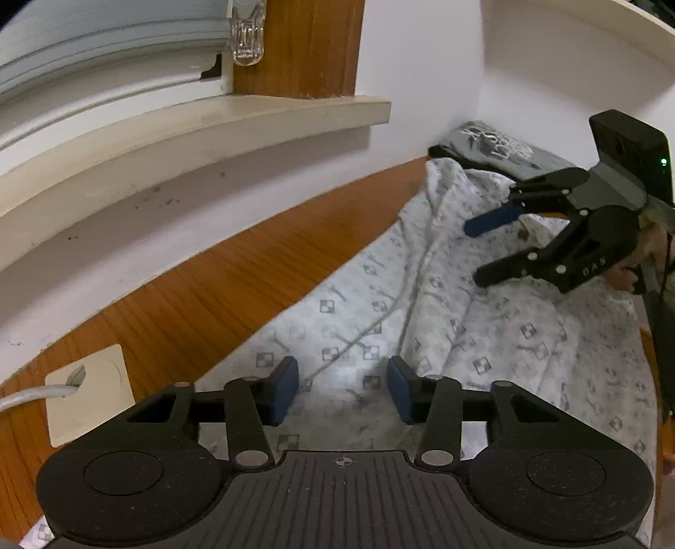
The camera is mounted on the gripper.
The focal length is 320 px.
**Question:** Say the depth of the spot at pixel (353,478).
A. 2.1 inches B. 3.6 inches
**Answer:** A

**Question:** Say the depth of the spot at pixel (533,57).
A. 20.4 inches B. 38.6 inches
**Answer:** A

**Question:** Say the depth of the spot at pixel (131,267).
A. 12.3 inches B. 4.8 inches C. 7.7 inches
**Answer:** C

